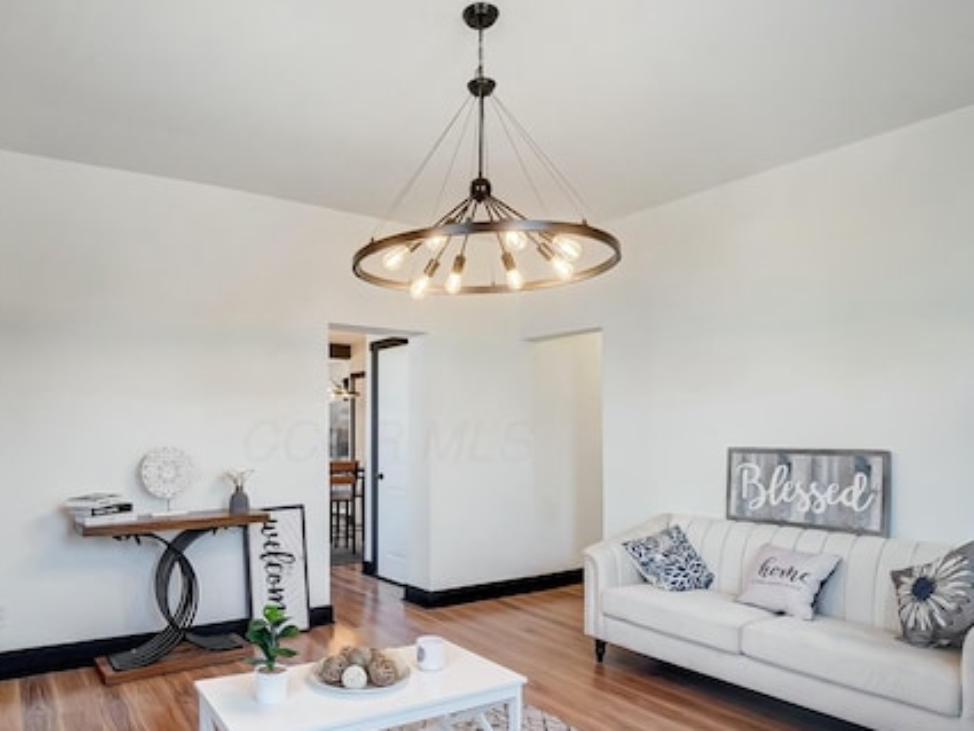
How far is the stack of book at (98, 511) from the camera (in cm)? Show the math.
Edges: (64, 512), (133, 502)
True size ~ 39.1 cm
Apparent size = sqrt((133 - 64)**2 + (512 - 502)**2) = 70 px
Focal length ~ 680 px
Depth = focal length * true size / apparent size = 680 * 39.1 / 70 = 379.8 cm
